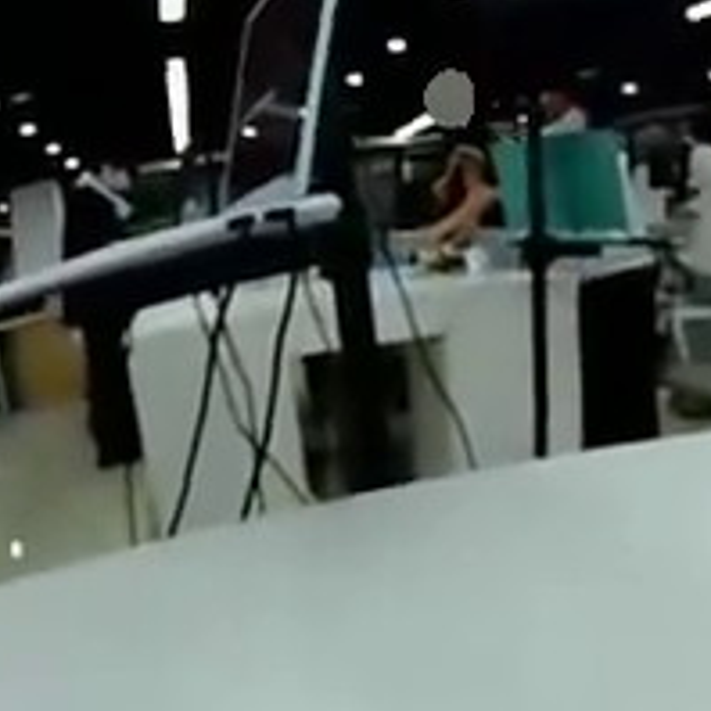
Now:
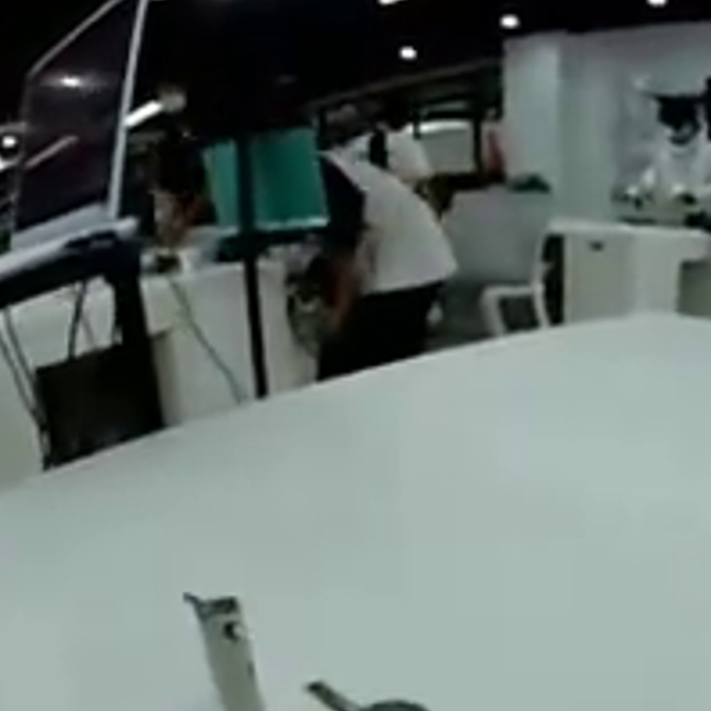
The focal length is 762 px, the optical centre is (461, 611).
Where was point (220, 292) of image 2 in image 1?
[504, 301]
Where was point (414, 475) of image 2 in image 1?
[688, 687]
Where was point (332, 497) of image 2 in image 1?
out of view
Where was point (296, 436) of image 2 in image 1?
[521, 549]
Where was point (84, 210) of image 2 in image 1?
[275, 181]
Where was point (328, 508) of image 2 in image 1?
out of view
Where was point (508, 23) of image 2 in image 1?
out of view
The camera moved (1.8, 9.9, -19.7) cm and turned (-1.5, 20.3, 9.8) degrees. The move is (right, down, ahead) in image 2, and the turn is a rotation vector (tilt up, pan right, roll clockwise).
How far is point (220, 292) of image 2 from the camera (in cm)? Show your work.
In image 1: (504, 301)
Lens distortion: too large to triangulate
Estimated depth ~ 191.1 cm
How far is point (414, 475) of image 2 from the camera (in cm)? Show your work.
In image 1: (688, 687)
Lens distortion: too large to triangulate
Estimated depth ~ 47.2 cm
